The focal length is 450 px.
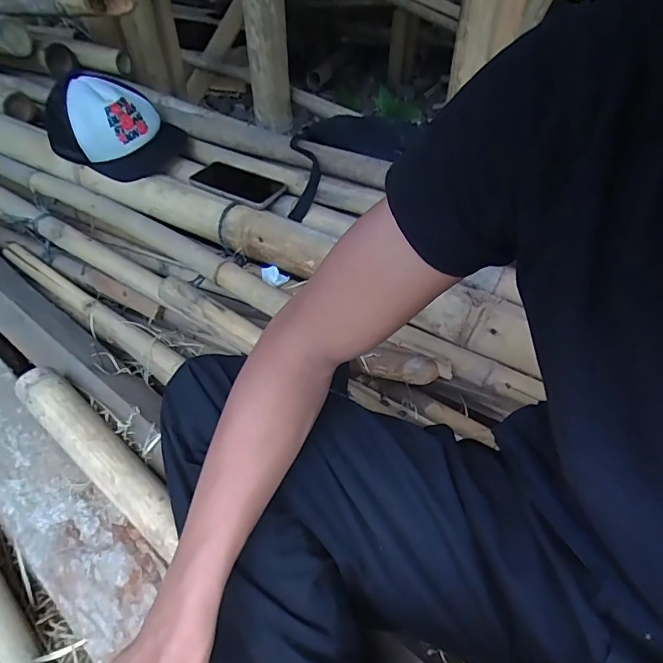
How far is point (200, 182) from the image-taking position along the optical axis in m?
0.78

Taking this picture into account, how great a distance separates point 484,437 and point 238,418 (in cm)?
46.2

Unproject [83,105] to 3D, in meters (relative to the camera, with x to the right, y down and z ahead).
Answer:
(-0.424, -0.386, 0.774)

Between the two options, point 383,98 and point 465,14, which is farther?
point 383,98

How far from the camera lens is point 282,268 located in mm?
744

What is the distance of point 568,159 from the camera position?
0.685ft

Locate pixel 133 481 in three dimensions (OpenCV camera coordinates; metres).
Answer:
(-0.218, 0.165, 0.500)

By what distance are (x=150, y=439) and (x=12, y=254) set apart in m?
0.53

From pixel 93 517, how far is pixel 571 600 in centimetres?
49.3

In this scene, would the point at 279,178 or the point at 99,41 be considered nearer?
the point at 279,178

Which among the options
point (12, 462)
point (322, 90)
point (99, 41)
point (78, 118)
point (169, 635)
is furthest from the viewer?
point (322, 90)

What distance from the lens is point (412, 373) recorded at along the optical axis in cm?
63.7

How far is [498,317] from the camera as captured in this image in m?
0.61

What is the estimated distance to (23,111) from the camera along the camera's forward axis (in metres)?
1.03

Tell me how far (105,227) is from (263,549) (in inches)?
30.32

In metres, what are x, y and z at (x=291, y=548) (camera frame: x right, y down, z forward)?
(-0.034, 0.184, 0.385)

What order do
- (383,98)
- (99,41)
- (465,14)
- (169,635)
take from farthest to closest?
(383,98) → (99,41) → (465,14) → (169,635)

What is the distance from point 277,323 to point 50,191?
769 millimetres

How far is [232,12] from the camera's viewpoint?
118.8 centimetres

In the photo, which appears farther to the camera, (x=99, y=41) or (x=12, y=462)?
(x=99, y=41)

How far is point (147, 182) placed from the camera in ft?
2.59

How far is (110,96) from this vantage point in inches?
30.98

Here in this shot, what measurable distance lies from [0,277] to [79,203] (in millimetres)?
206
